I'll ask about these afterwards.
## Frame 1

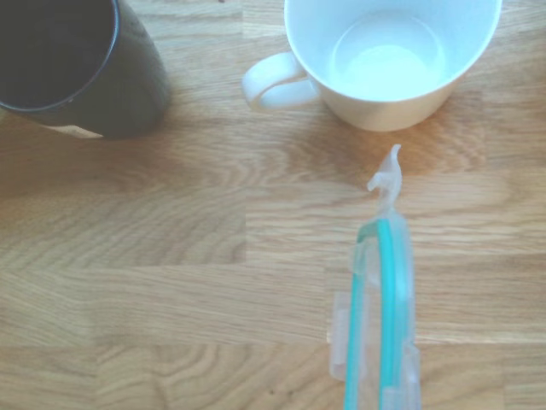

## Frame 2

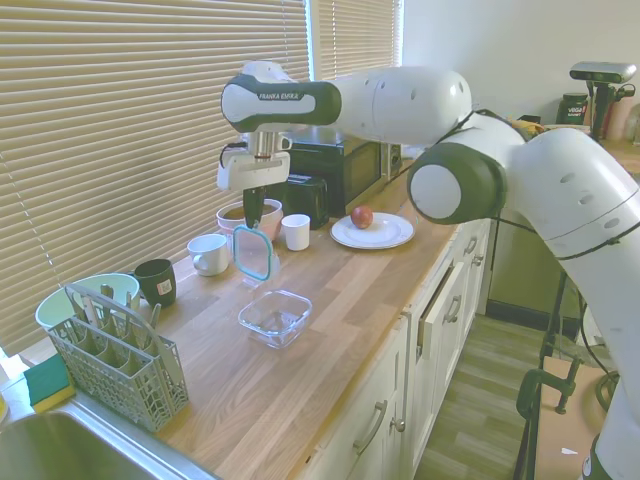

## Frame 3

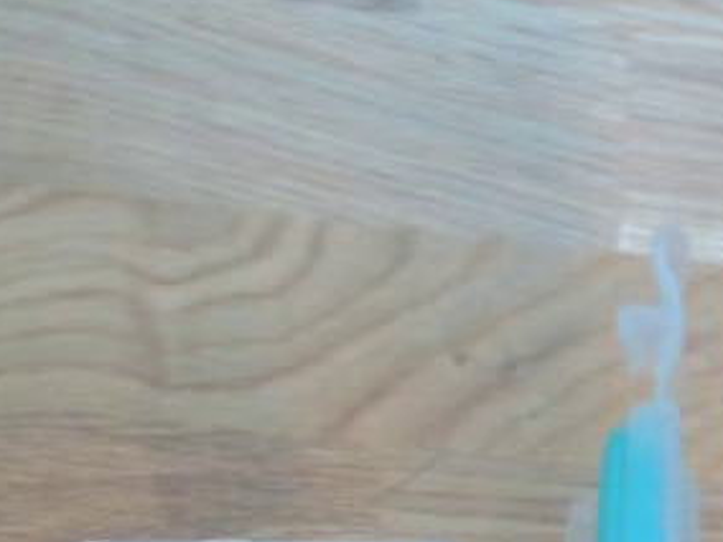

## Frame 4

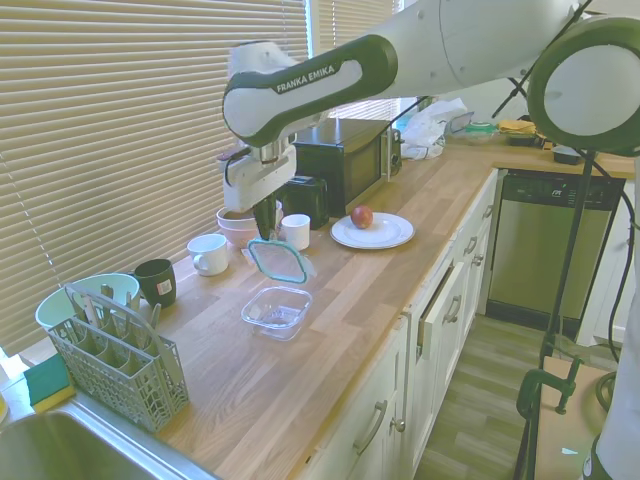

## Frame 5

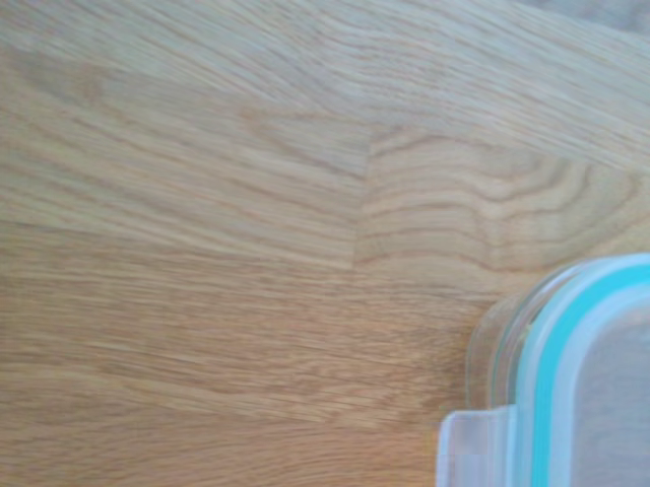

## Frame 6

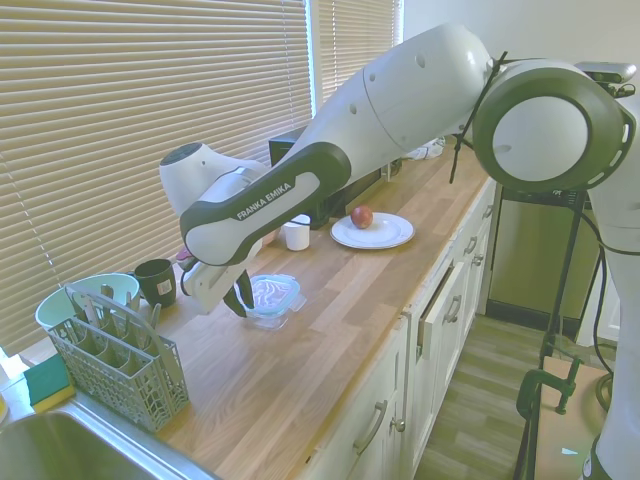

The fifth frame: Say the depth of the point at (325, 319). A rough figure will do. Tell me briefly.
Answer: Maybe 200 millimetres.
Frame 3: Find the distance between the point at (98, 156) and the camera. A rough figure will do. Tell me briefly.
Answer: Its depth is about 352 millimetres.
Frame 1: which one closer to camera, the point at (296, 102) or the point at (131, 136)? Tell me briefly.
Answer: The point at (296, 102) is closest.
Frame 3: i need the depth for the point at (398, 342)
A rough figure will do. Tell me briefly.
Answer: I'd estimate 350 millimetres.
